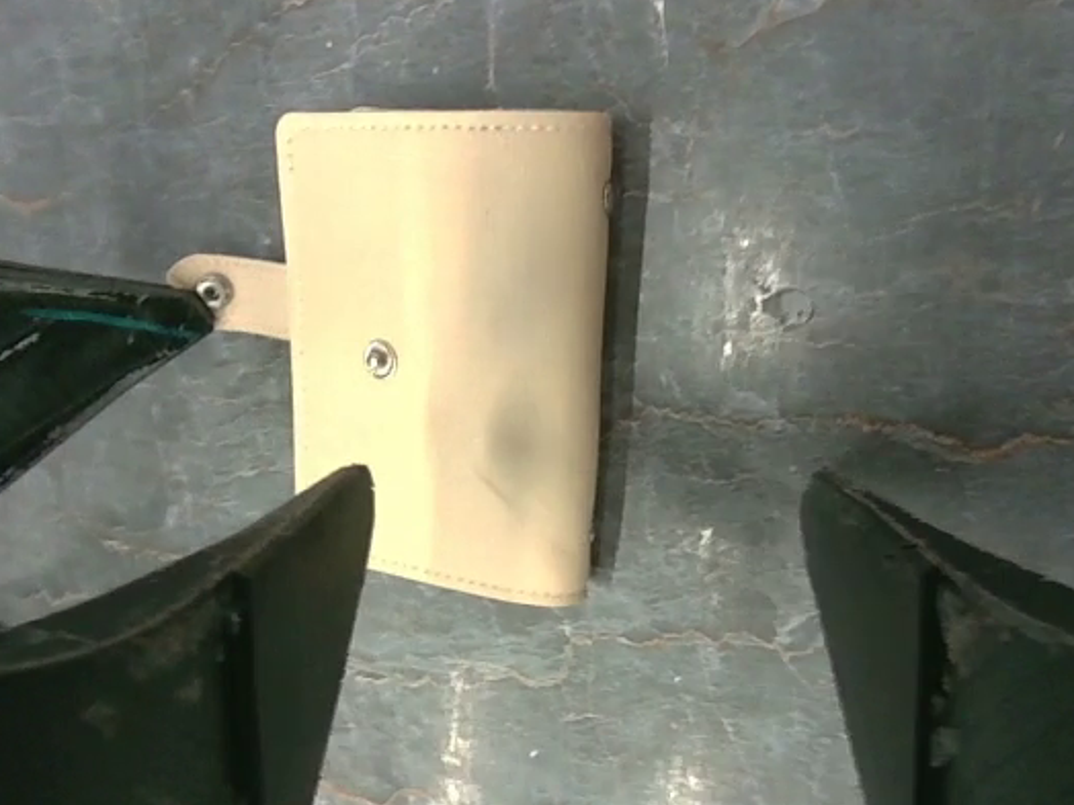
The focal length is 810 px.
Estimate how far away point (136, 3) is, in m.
0.238
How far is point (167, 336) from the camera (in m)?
0.214
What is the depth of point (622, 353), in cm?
17.5
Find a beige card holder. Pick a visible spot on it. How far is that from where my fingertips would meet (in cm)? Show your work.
Where the fingertips would meet: pixel (585, 489), depth: about 14.9 cm
Beige card holder: pixel (433, 298), depth: about 17.0 cm
Forward = object depth - fingertip depth = 17.0 - 14.9 = 2.1 cm
Right of the fingertips: about -3.3 cm
Down from the fingertips: about -3.8 cm
Total distance = sqrt(forward^2 + right^2 + down^2) = sqrt(2.1^2 + (-3.3)^2 + (-3.8)^2) = 5.5 cm
